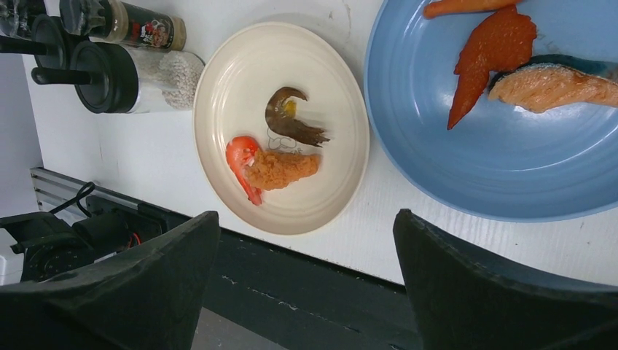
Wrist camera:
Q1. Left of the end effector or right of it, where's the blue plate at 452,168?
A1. Right

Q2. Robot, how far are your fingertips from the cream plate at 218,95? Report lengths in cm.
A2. 22.9 cm

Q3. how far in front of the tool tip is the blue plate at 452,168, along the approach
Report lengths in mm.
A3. 78 mm

